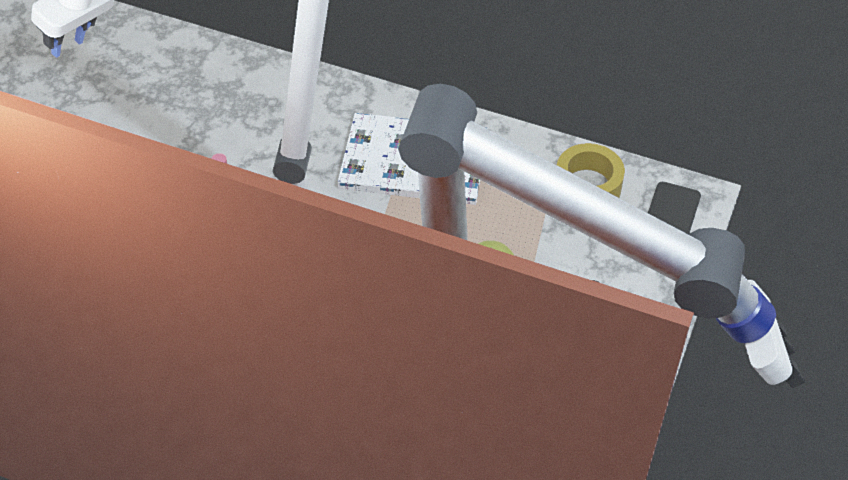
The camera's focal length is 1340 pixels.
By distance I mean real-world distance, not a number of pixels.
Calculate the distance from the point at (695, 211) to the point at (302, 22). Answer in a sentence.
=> Measured in 3D, the distance from the point at (695, 211) to the point at (302, 22) is 2.5 feet.
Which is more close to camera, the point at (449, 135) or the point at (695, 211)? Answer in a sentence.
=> Between the point at (449, 135) and the point at (695, 211), the one more in the foreground is the point at (449, 135).
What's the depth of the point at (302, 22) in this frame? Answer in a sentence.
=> The point at (302, 22) lies at roughly 6.0 feet from the camera.
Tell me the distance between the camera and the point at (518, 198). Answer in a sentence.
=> In camera coordinates, the point at (518, 198) has a depth of 5.2 feet.
